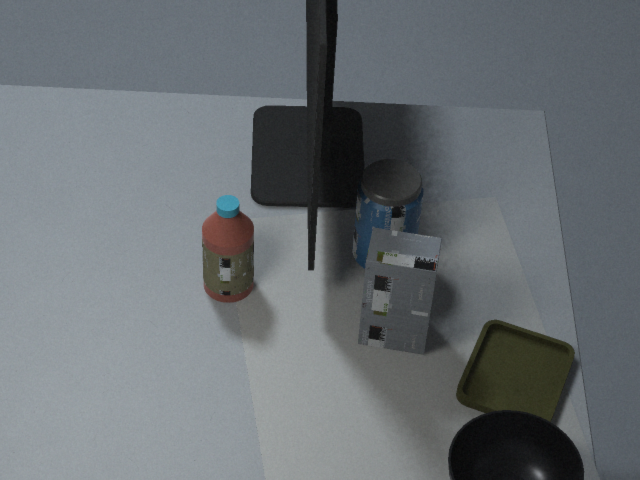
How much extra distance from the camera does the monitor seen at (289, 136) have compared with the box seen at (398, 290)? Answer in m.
0.36 m

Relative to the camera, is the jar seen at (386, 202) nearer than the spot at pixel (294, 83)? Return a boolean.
true

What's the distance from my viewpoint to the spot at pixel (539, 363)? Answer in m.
1.76 m

